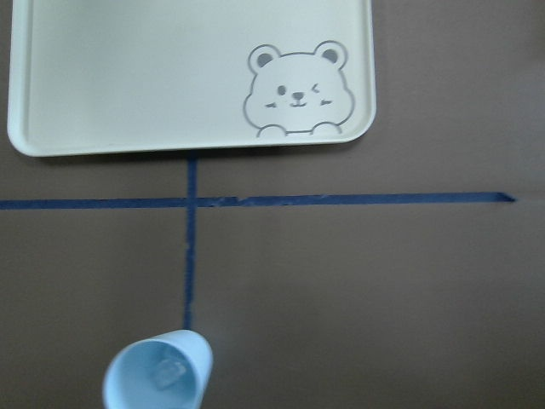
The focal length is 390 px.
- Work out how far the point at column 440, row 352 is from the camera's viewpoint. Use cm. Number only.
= 37.4
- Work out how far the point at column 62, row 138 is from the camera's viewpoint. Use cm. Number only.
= 41.6
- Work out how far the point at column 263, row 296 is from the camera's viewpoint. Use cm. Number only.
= 38.9
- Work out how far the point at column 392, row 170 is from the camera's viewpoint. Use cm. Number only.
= 39.3
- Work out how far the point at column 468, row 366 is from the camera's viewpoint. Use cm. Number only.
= 37.1
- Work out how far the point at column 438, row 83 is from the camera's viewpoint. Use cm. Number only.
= 39.8
